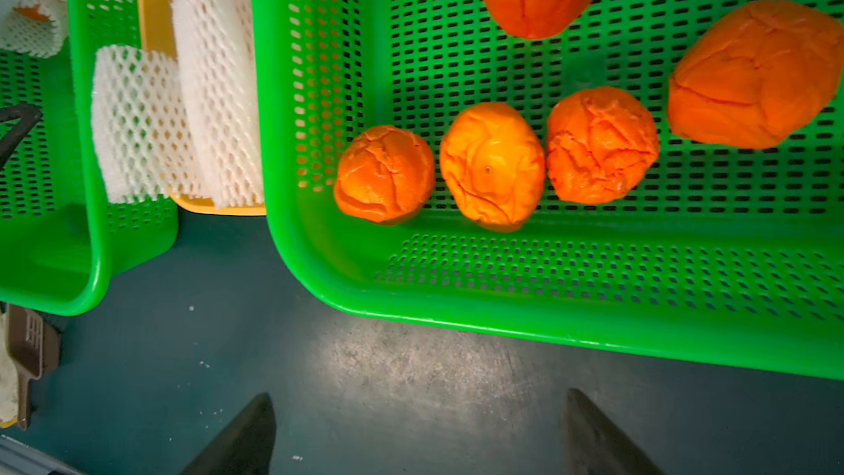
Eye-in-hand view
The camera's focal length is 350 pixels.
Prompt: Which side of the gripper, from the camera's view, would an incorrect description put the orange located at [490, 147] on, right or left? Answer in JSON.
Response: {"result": "left"}

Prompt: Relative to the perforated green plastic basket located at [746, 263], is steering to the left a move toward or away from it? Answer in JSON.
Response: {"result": "away from"}

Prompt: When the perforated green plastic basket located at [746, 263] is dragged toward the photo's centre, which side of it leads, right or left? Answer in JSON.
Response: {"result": "left"}

